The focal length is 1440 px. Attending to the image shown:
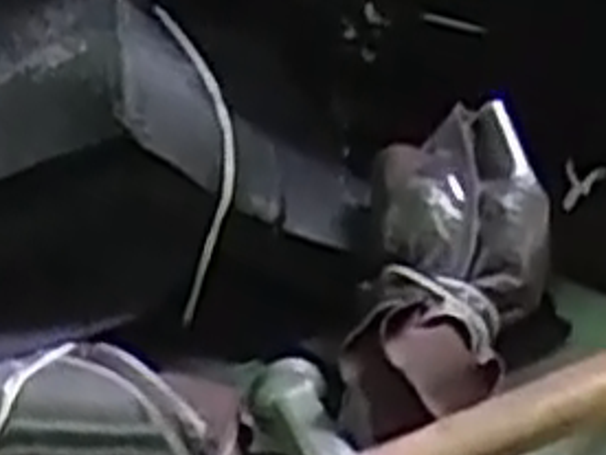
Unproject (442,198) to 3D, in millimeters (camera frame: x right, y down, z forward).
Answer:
(52, -11, 539)

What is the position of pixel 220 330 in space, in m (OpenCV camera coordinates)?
(-0.033, 0.041, 0.577)

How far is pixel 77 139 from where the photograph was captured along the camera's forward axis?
0.523 m

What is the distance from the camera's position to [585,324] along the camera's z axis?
58.5 centimetres

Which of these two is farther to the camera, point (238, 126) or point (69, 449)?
point (238, 126)

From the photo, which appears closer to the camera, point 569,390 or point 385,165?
point 569,390

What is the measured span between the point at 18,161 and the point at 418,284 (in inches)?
6.07

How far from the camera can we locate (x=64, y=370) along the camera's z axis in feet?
1.655

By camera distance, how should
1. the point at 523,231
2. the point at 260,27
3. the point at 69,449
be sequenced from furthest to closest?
1. the point at 260,27
2. the point at 523,231
3. the point at 69,449

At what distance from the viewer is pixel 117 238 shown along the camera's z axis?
538 millimetres

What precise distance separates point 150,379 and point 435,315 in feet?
0.343

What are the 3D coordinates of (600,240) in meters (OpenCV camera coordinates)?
(0.126, 0.006, 0.608)

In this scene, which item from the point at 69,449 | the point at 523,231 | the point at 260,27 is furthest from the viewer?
the point at 260,27

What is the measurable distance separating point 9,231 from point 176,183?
64 millimetres

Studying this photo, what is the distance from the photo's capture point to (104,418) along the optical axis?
49.3 centimetres

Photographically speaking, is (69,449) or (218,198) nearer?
(69,449)

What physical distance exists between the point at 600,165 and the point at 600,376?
121 mm

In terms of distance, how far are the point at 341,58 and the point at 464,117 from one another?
62 millimetres

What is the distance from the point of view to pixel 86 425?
492 millimetres

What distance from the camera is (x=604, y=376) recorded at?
51.9 centimetres

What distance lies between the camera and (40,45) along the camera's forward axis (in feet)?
1.872

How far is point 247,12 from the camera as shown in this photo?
591mm

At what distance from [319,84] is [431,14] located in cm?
5.5
